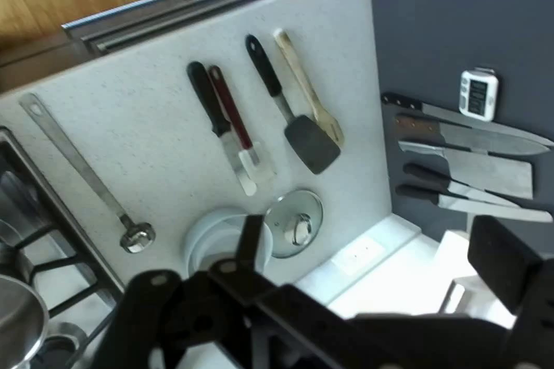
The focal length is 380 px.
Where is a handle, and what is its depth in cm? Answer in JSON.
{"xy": [196, 71], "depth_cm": 60.1}
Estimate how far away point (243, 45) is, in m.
0.65
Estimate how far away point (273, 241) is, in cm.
89.1
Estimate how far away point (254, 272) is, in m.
0.12
